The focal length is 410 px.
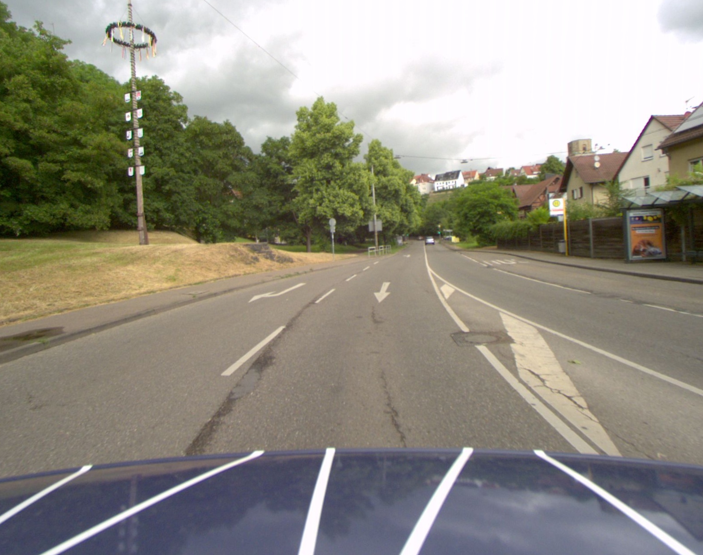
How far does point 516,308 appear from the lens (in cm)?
966

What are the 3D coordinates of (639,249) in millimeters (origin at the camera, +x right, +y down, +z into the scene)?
(11627, -1192, 17130)

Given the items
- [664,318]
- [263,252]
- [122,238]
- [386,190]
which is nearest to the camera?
[664,318]

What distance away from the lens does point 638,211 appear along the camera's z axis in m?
16.9

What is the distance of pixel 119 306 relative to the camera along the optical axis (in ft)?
35.1

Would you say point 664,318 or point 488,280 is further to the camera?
point 488,280

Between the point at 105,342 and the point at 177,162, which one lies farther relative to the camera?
the point at 177,162

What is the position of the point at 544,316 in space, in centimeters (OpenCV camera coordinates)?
(397, 77, 875)

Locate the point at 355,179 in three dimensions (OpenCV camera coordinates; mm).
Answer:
(251, -8943, 36381)

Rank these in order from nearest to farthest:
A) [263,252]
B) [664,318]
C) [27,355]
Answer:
[27,355]
[664,318]
[263,252]

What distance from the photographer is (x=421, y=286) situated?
14.3 metres

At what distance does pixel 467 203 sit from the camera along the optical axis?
146 ft

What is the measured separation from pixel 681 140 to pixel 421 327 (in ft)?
88.2

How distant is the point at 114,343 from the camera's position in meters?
7.10

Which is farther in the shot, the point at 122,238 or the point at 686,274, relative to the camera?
the point at 122,238

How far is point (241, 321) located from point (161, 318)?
2.04 m

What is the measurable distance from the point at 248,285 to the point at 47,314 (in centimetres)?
698

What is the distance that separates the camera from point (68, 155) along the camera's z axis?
88.3ft

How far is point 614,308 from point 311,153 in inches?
1296

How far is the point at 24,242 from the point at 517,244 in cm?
3660

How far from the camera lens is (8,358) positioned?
5904 millimetres

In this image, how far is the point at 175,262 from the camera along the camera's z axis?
1781 centimetres

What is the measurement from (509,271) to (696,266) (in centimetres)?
658
